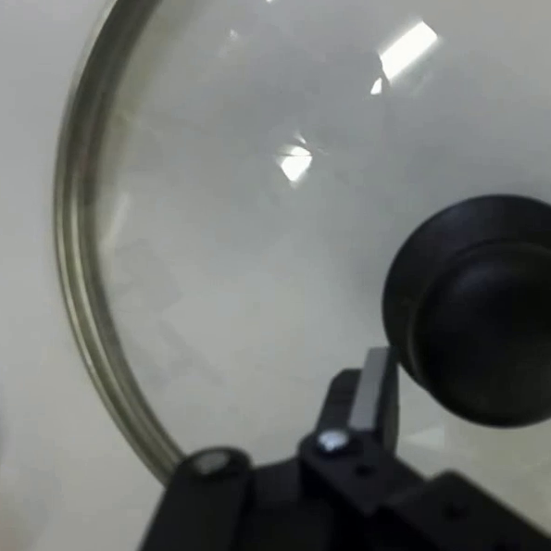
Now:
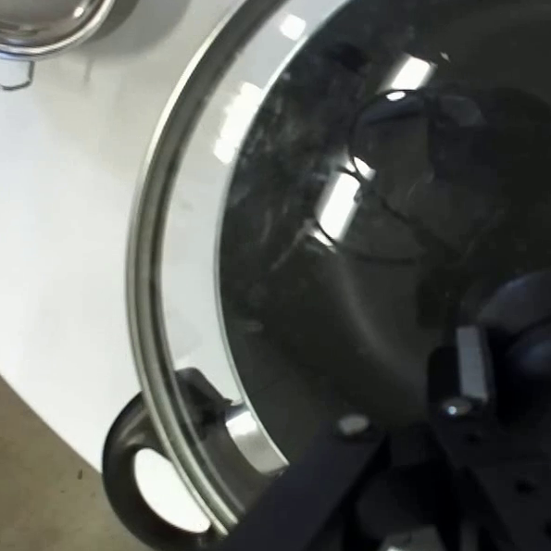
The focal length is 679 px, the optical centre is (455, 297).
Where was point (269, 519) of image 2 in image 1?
on the gripper
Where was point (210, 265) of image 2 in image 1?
out of view
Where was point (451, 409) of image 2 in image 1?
on the gripper
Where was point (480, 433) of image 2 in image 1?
on the gripper
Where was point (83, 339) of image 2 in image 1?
out of view
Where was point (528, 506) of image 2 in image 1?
on the gripper
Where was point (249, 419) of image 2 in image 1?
out of view
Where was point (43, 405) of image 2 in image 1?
out of view
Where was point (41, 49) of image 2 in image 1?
out of view
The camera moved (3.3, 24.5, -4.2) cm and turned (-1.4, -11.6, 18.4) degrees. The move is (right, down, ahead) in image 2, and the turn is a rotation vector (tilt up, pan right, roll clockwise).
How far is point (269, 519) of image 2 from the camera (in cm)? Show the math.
Same point in image 1: it moves with the camera, so can't triangulate
Depth: about 9.5 cm
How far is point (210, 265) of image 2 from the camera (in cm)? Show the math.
Same point in image 1: out of view, so can't triangulate
Depth: about 21.2 cm
